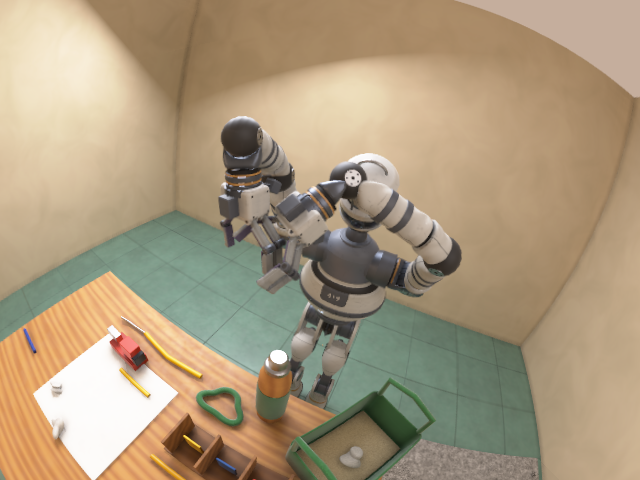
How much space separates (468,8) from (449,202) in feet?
5.268

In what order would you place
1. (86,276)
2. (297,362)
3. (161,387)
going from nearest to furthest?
1. (161,387)
2. (297,362)
3. (86,276)

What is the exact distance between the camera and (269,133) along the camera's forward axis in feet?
7.380

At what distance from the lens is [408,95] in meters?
1.713

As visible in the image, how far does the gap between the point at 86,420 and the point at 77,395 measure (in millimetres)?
93

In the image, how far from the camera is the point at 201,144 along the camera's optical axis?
101.43 inches

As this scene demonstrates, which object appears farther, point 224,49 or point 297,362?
point 224,49

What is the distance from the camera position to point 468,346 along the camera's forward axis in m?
2.020

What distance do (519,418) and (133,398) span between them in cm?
243.7

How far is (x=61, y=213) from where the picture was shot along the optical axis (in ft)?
5.209

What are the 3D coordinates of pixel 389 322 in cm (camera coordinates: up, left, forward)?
(-71.3, -60.1, 216.5)

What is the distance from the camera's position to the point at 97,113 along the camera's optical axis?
5.251 feet

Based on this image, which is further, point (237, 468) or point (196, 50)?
point (196, 50)

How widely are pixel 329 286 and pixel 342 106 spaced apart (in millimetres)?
1631

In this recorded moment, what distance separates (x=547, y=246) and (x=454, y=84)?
153.2cm

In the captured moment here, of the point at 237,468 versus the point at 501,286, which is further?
the point at 501,286

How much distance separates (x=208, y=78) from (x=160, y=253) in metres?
1.861

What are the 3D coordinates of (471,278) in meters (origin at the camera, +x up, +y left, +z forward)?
(-0.339, -1.333, 2.056)

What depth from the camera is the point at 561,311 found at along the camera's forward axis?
1614 mm

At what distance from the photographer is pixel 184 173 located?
9.275ft

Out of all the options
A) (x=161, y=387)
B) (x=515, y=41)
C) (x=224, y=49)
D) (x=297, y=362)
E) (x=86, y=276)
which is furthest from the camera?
(x=224, y=49)

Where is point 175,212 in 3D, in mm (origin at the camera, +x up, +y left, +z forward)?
(354, 1862, 3058)

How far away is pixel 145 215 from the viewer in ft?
8.699
